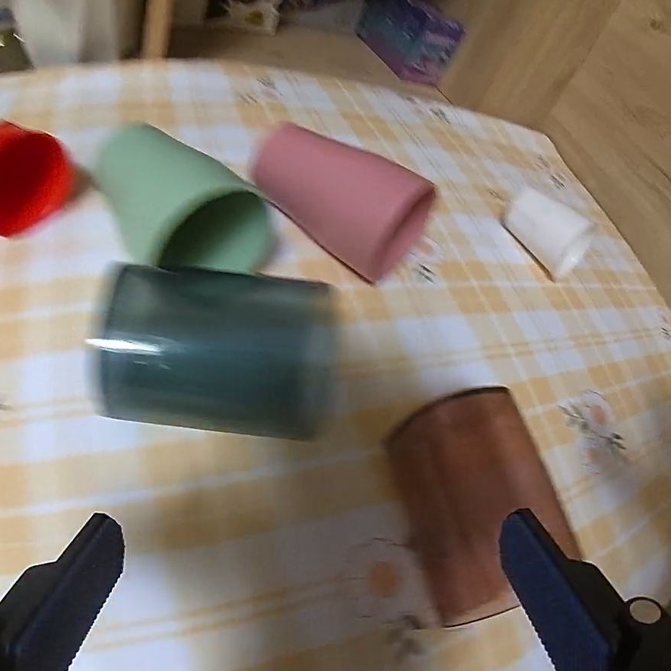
### The brown cup seen at (465,459) from the teal cup seen at (204,350), distance?
About 4.7in.

### For a two-finger grasp, how wide is the teal cup seen at (204,350)?
About 3.5in.

### Say the depth of the small white cup seen at (546,226).
About 13.0in.

